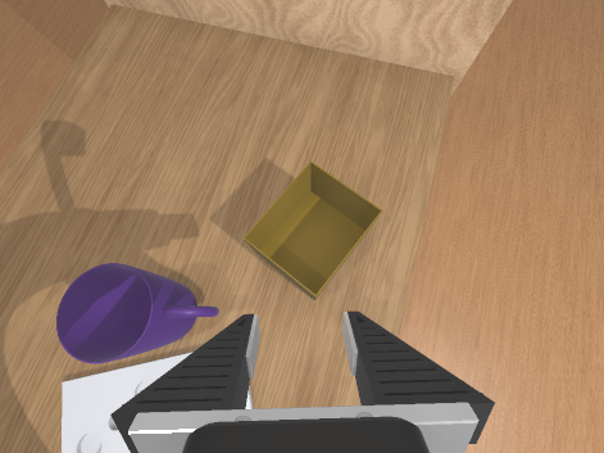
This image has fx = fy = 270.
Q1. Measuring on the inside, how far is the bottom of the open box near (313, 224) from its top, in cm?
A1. 6.7

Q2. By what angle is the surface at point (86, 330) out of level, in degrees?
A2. 89

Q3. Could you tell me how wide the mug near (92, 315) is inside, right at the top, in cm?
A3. 7.6

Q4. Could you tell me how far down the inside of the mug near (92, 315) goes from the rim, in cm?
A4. 9.6

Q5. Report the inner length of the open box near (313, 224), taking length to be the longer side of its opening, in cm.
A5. 10.4

